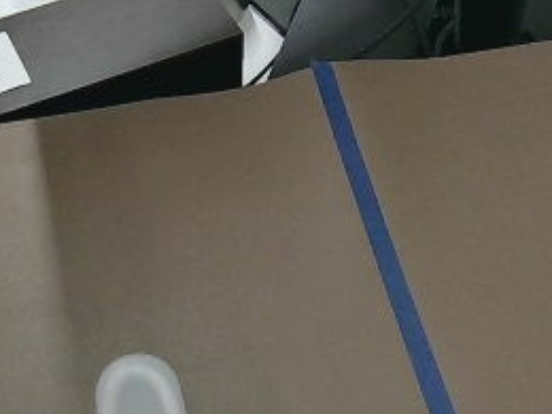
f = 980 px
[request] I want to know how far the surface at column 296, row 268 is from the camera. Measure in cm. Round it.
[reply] Around 43 cm.
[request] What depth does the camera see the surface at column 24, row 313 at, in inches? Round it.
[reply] Around 16 in.
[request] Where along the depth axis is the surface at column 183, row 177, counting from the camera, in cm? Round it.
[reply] Around 46 cm.
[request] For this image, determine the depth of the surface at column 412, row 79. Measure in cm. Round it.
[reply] Around 51 cm.
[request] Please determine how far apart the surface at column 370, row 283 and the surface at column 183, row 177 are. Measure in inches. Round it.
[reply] Around 4 in.
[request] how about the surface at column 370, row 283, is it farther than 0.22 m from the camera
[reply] Yes.
